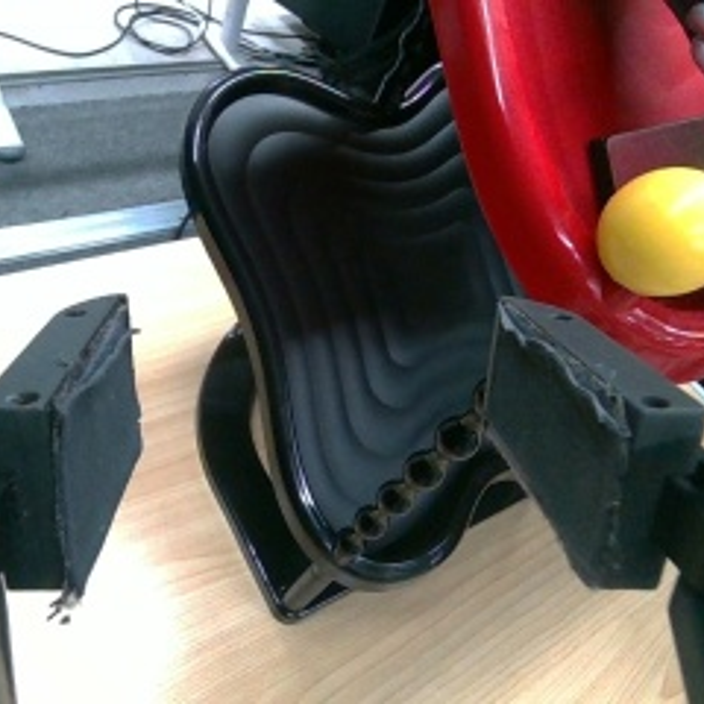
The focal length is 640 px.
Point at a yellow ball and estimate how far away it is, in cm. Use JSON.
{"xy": [673, 215], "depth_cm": 14.7}
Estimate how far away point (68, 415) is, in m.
0.078
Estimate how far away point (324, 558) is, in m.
0.328
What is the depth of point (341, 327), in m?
0.369
